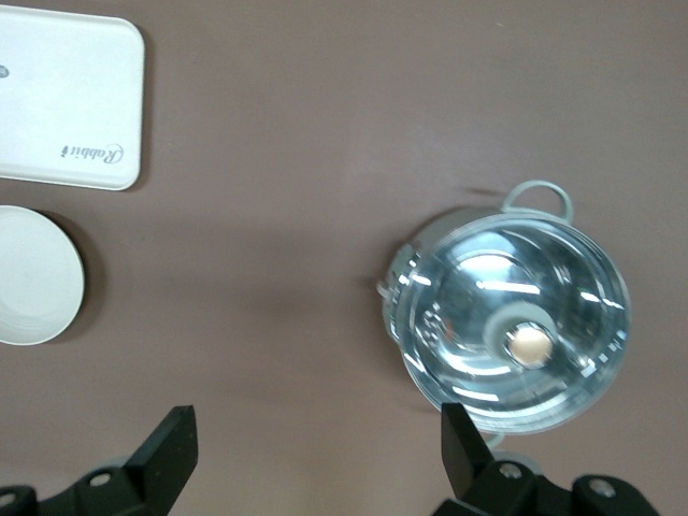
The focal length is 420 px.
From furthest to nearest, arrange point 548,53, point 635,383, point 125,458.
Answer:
point 125,458
point 635,383
point 548,53

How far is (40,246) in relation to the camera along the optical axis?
0.583 m

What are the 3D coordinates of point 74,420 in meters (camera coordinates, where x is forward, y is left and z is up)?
(0.628, 0.415, -0.246)

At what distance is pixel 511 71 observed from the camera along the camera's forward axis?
0.522 meters

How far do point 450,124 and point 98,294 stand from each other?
0.544 meters

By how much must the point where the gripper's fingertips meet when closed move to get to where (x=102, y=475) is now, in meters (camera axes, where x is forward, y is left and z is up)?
(-0.059, 0.051, 0.005)

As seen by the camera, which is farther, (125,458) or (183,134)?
(125,458)

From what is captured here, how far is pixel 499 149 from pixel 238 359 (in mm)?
460

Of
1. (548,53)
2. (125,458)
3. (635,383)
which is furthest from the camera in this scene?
(125,458)

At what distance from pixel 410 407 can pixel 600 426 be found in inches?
10.67

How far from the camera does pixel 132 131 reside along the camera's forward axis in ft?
1.816

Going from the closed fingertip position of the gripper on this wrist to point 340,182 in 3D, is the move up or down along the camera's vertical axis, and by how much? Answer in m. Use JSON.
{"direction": "up", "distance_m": 0.163}

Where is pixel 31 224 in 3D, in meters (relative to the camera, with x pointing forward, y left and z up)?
(0.576, 0.441, 0.050)

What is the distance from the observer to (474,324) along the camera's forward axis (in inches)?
19.62

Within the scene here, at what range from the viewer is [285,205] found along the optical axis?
562mm

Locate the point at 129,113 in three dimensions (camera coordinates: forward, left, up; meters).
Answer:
(0.550, 0.289, 0.195)

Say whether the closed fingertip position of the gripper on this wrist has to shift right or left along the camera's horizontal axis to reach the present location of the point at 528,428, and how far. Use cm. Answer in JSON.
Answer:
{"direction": "right", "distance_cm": 21.0}

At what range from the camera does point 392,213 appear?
556mm

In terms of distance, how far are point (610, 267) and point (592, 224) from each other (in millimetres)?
134

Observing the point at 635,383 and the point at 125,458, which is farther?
the point at 125,458

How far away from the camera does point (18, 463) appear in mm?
643

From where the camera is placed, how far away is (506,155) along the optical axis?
538 millimetres

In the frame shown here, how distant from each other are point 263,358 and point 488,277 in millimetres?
328

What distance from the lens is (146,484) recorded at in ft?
0.373

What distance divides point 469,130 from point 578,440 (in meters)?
0.464

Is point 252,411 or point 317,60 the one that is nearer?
point 317,60

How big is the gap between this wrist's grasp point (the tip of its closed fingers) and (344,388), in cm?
45.1
